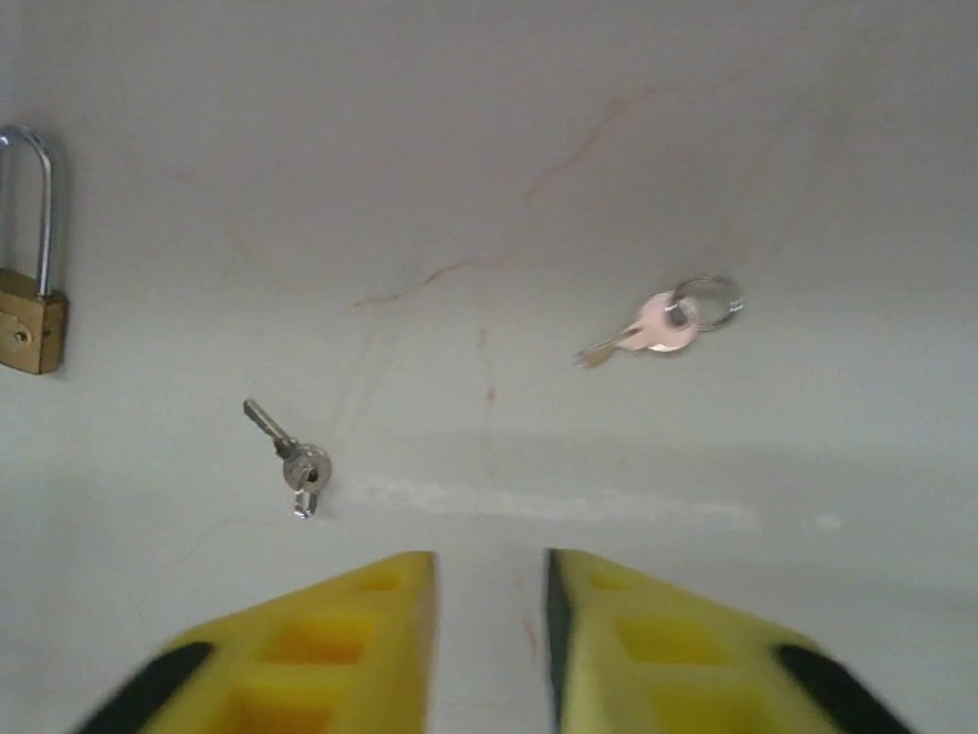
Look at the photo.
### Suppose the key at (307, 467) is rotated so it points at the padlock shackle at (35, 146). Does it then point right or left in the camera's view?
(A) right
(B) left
B

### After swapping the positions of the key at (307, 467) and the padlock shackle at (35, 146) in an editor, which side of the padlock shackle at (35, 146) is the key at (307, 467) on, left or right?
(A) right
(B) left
B

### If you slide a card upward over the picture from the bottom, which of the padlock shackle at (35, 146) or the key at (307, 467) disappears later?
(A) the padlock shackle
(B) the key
A

